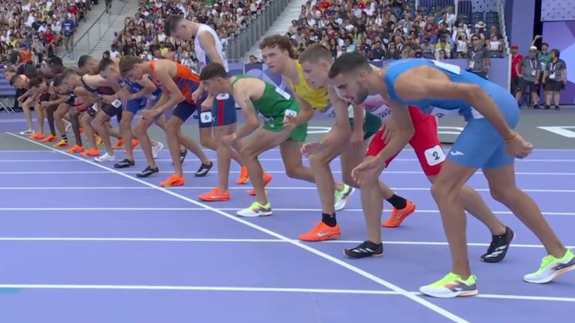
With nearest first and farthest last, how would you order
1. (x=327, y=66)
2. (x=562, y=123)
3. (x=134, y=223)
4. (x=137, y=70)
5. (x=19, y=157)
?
(x=327, y=66), (x=134, y=223), (x=137, y=70), (x=19, y=157), (x=562, y=123)

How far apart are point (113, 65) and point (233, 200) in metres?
3.07

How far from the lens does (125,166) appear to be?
34.2ft

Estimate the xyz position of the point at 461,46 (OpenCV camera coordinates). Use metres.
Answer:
(4.78, -3.16, 20.26)

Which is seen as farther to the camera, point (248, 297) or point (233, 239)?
point (233, 239)

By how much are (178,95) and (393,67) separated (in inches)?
192

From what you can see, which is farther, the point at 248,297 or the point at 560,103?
the point at 560,103

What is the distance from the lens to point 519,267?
5152 mm

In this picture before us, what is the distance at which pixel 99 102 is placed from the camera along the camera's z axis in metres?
11.1

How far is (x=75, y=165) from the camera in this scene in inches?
427

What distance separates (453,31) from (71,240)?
1771 cm

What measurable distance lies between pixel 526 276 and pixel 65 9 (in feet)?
91.1

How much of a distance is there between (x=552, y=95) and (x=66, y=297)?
19388 millimetres

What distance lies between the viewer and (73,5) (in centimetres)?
3004

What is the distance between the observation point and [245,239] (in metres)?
6.06

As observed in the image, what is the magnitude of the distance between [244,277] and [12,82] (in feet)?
38.9

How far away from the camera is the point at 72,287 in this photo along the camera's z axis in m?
4.71

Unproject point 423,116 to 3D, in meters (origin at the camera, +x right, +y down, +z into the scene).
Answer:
(1.02, -0.34, 5.50)

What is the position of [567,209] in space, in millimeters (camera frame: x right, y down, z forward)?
(2730, 466, 7235)

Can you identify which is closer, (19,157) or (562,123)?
(19,157)

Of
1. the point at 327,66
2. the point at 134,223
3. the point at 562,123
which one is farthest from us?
the point at 562,123

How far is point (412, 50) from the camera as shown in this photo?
64.8ft

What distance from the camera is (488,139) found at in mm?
4338
